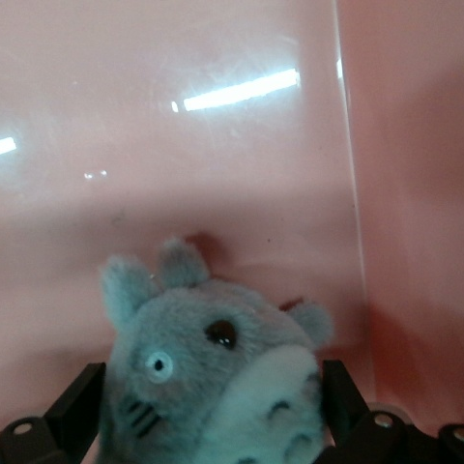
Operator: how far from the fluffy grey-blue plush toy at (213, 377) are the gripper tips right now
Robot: Roughly 5.1 cm
